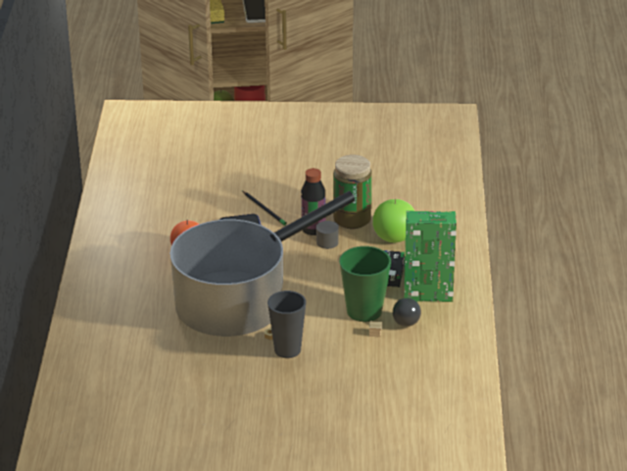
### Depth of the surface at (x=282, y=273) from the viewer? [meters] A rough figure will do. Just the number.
3.3

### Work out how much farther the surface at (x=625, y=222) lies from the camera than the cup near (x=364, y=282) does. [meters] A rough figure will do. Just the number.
1.7

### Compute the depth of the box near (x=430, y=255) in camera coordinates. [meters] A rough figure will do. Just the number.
3.3

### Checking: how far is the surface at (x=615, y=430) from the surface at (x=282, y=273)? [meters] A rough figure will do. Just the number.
1.2

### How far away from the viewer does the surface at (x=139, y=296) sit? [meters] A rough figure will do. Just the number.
3.4

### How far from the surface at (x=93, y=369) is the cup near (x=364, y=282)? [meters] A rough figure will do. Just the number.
0.5

